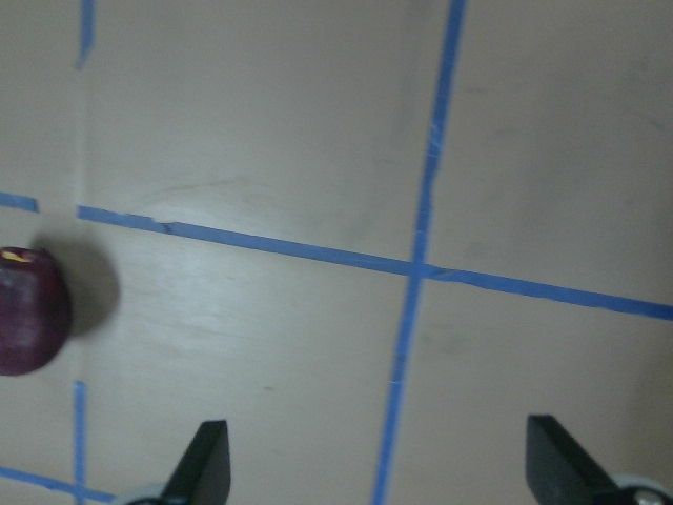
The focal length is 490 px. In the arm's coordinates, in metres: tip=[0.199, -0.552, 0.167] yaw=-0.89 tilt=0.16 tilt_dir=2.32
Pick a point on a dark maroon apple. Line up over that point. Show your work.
Dark maroon apple: at (36, 309)
Where the gripper would land: (397, 306)
Gap right in the picture ≈ -0.255 m
Gap up in the picture ≈ -0.002 m
Picture right, in the arm's axes = (cos(yaw), sin(yaw)) = (cos(-0.89), sin(-0.89)) = (0.629, -0.777)
Picture up, in the arm's axes = (-sin(yaw), cos(yaw)) = (0.777, 0.629)
Move = gap right * picture right + gap up * picture up = -0.255 * (0.629, -0.777) + (-0.002) * (0.777, 0.629) = (-0.162, 0.197) m
New position = tip + move = (0.199, -0.552) + (-0.162, 0.197) = (0.037, -0.355) m
Length of the move = sqrt((-0.162)^2 + 0.197^2) = 0.255 m
Lined up before the move (within 0.02 m)? 0.255 >= 0.02, so no
